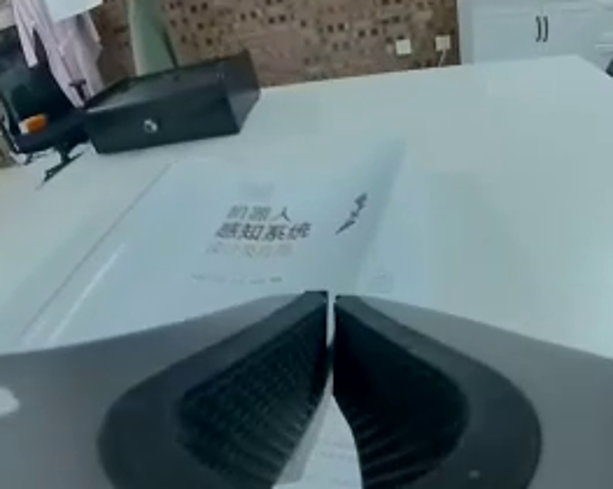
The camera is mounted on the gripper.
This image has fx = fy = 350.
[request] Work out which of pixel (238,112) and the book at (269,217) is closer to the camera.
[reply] the book at (269,217)
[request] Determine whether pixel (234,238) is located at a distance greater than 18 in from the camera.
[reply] no
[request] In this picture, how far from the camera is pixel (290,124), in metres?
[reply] around 0.441 m
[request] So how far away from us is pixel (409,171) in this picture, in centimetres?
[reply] around 31.3 cm
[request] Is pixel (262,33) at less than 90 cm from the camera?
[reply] no
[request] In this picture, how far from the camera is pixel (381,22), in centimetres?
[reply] around 176.3 cm
